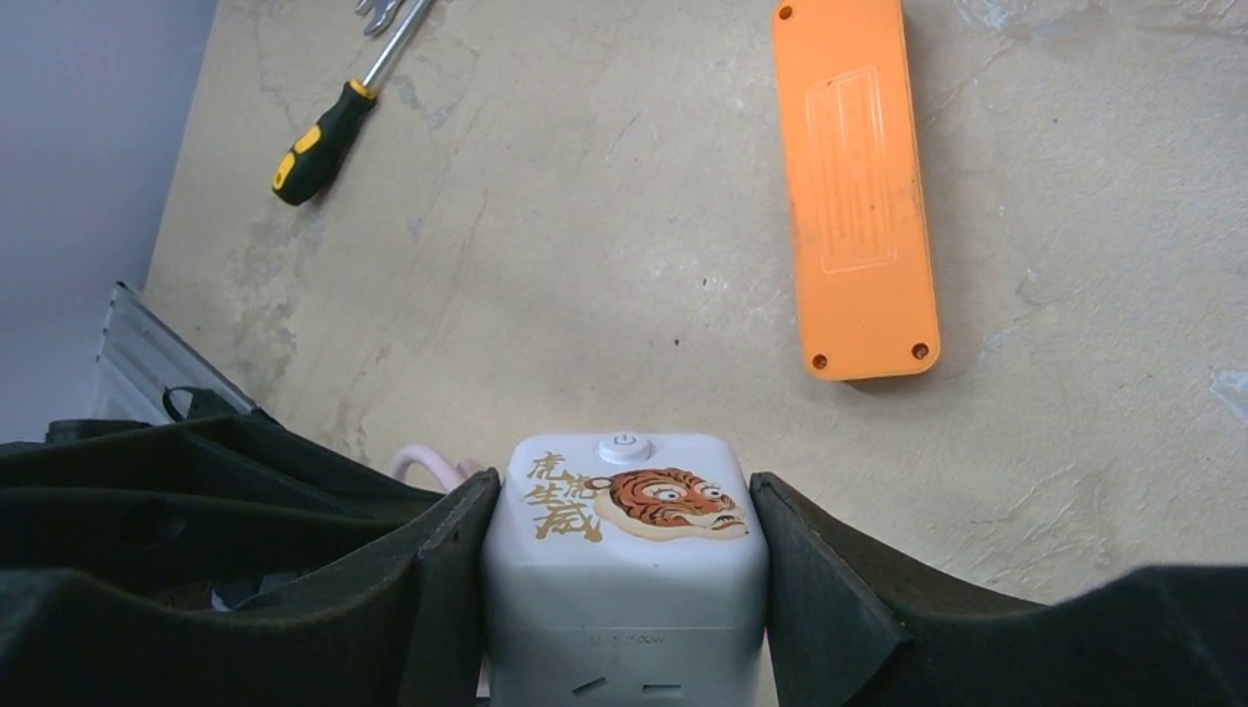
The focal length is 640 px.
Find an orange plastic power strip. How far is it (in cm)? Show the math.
Position in the image: (842, 72)
Edge pixels: (791, 194), (921, 179)
Size in the image = sqrt((921 - 791)^2 + (194 - 179)^2) = 131 px
Real size ≈ 4.8 cm
Distance from the camera = focal length * real size / size in the image = 640 * 4.8 / 131 = 23.5 cm
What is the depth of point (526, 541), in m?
0.111
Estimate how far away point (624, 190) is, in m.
0.331
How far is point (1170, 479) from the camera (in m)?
0.215
